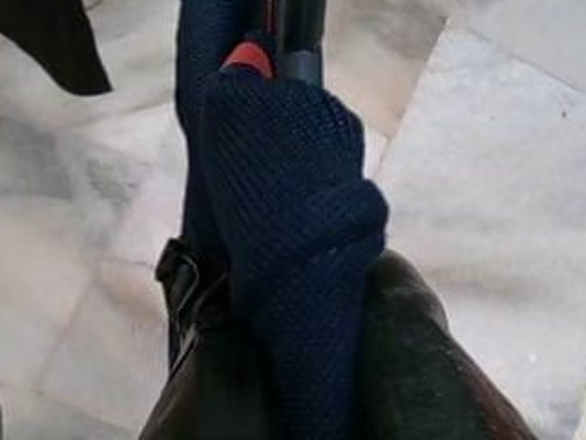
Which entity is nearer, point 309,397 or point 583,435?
point 309,397

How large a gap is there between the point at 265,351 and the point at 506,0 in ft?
3.690

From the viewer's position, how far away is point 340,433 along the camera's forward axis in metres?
0.062

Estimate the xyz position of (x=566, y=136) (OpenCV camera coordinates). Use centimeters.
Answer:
(34.3, -10.3, 99.9)

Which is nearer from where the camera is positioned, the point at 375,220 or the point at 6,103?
the point at 375,220

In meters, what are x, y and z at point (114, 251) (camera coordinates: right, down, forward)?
(-0.224, 0.040, 0.903)

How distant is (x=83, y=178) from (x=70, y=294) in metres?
0.168

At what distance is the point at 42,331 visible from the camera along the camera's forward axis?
0.852m

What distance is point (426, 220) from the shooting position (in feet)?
3.080

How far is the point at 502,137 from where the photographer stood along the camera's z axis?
0.997 m

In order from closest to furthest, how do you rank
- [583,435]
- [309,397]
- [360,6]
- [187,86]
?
[309,397] < [187,86] < [583,435] < [360,6]

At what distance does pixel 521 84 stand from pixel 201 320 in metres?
1.027

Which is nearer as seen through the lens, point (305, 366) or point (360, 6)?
point (305, 366)

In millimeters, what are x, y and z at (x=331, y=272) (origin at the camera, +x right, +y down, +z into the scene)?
(3, 5, 66)

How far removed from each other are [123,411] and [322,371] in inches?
31.34

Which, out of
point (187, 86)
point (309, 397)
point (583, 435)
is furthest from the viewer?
point (583, 435)

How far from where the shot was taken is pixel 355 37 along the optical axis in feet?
3.520

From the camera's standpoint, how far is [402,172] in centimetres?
97.1

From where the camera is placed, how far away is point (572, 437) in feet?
2.674

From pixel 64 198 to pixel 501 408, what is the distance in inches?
36.65

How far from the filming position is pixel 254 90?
0.077 meters

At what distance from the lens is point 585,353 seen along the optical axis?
2.824 feet

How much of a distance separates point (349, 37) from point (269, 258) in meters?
1.040
